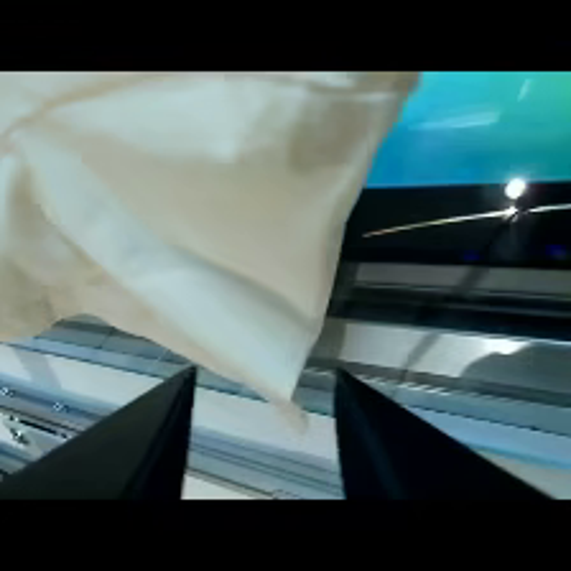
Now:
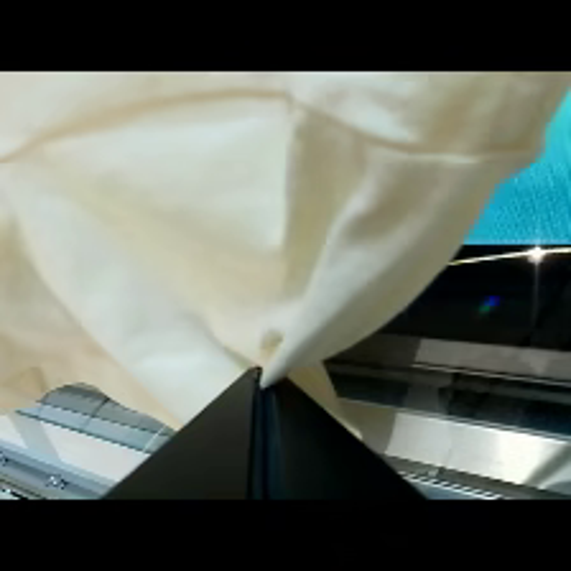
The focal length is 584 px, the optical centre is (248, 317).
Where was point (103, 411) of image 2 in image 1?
[103, 339]
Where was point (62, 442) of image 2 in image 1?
[64, 372]
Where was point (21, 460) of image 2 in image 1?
[26, 391]
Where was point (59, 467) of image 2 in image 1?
[62, 395]
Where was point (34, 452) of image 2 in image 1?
[38, 382]
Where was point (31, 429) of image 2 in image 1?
[35, 360]
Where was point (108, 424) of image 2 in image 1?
[108, 350]
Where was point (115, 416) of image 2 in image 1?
[115, 343]
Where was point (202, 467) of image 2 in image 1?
on the gripper
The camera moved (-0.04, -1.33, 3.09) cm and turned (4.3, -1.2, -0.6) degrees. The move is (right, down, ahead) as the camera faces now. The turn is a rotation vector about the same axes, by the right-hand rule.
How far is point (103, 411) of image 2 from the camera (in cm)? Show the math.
In image 1: (103, 339)
Lens distortion: small
Without the rotation = (103, 339) rotated by (-4.3, 1.2, 0.6) degrees = (115, 381)
Shift in y = 381 - 411 = -30 px
Pixels from centre = 381 - 317 = 64 px
Depth = (focal length × move down - pixels from centre × move ahead) / shift = (584 × (-1.33) - 64 × 3.09) / (-30) = (-776.72 - 197.76) / (-30) = -974.48 / (-30) = 32.5 cm
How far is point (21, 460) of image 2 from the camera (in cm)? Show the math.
In image 1: (26, 391)
Lens distortion: small
Without the rotation = (26, 391) rotated by (-4.3, 1.2, 0.6) degrees = (36, 433)
Shift in y = 433 - 460 = -27 px
Pixels from centre = 433 - 317 = 116 px
Depth = (focal length × move down - pixels from centre × move ahead) / shift = (584 × (-1.33) - 116 × 3.09) / (-27) = (-776.72 - 358.44) / (-27) = -1135.16 / (-27) = 42.0 cm
